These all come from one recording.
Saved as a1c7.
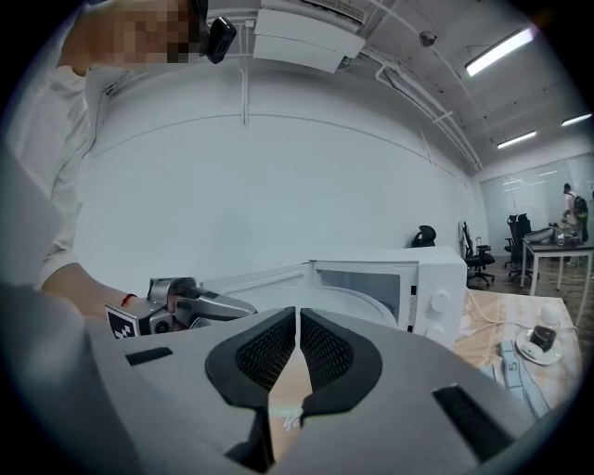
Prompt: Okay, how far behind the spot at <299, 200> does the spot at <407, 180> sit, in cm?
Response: 38.5

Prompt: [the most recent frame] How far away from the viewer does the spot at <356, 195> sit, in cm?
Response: 108.7

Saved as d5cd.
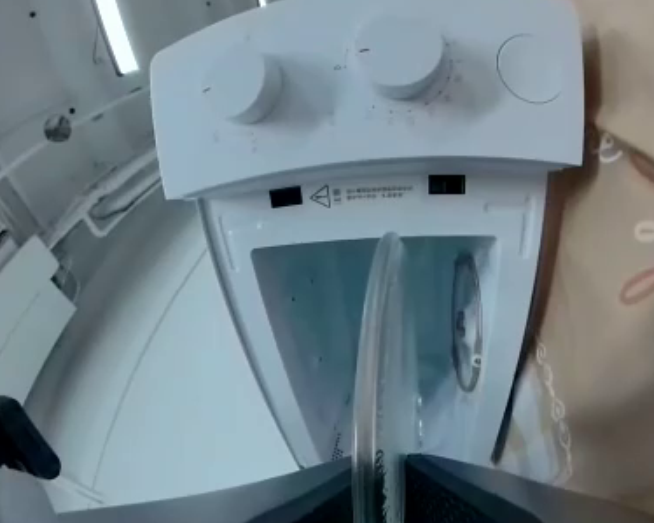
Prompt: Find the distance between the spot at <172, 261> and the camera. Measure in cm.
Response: 180.0

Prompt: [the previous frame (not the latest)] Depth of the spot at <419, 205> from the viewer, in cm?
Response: 136.2

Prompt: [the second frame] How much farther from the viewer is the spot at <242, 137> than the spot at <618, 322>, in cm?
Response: 7.1

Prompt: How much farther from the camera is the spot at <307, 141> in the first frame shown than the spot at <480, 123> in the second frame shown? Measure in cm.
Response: 87.8

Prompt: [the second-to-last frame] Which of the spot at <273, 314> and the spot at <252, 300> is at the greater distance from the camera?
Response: spot at <252, 300>

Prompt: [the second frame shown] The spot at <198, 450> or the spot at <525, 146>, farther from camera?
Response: spot at <198, 450>

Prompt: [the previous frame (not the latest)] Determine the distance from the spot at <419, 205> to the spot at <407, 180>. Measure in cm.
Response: 33.2

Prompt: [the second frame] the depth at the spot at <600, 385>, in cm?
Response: 7.9

